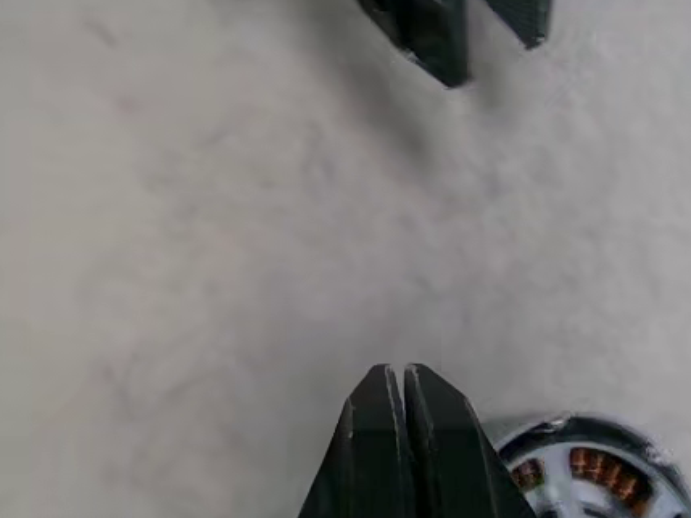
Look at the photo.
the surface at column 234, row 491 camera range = 13.4 centimeters
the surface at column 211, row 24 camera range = 16.9 centimeters
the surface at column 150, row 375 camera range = 13.6 centimeters
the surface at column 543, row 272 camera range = 19.2 centimeters
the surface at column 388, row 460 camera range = 7.3 centimeters
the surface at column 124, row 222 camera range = 14.4 centimeters
